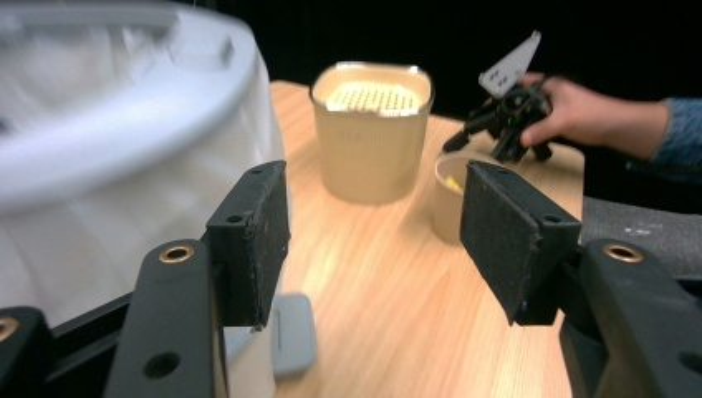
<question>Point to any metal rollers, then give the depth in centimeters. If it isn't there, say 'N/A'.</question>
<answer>N/A</answer>
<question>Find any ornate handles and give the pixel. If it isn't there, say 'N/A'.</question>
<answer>N/A</answer>
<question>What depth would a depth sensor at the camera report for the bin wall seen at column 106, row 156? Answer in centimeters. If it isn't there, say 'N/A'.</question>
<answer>10.0 cm</answer>
